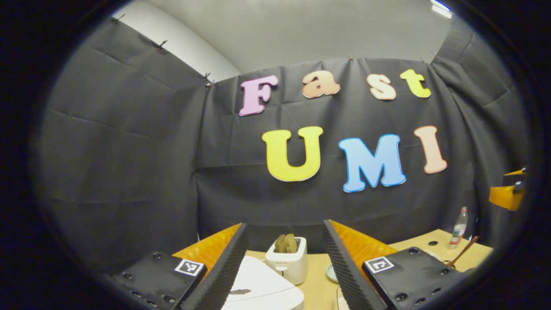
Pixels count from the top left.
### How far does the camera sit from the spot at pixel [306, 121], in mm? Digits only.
881

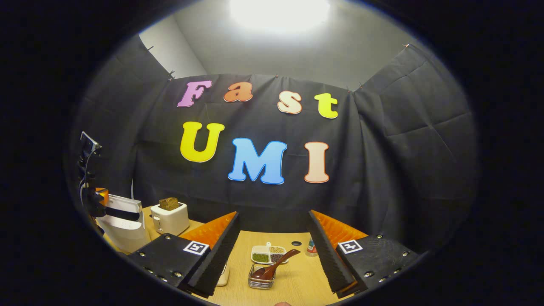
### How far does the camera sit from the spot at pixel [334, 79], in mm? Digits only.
1647

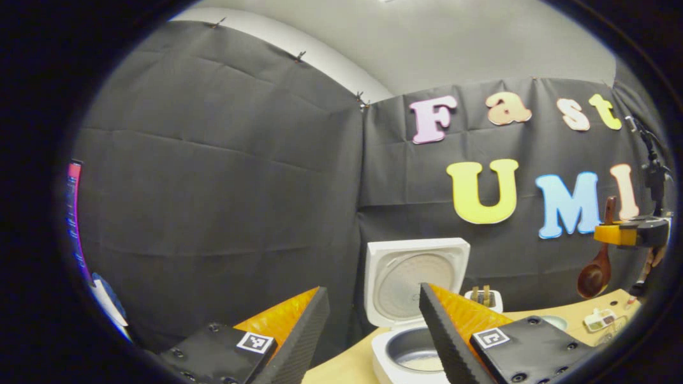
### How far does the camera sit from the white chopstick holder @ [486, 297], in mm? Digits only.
432

